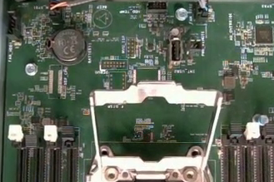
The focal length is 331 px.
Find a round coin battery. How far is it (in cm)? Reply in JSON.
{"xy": [69, 46], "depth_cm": 20.2}
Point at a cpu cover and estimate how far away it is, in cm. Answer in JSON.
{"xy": [155, 91], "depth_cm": 14.9}
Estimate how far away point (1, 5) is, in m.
0.204
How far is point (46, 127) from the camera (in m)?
0.188
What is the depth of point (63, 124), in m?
0.203
